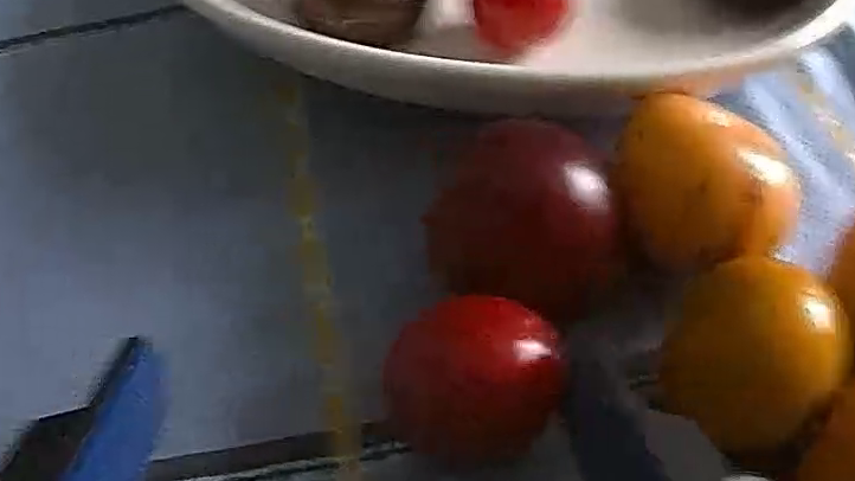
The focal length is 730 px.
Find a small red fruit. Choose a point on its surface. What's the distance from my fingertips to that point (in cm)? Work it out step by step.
Where the fingertips would meet: pixel (364, 350), depth ≈ 13.1 cm
Small red fruit: pixel (475, 377), depth ≈ 11.0 cm
Ahead = object depth - fingertip depth = 11.0 - 13.1 = -2.1 cm
Right of the fingertips ≈ 1.7 cm
Down from the fingertips ≈ -0.1 cm
Straight-line distance = √(ahead² + right² + down²) = √((-2.1)² + 1.7² + (-0.1)²) = 2.7 cm
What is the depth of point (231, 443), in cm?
13.6
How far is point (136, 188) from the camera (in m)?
0.187
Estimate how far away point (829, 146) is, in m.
0.180
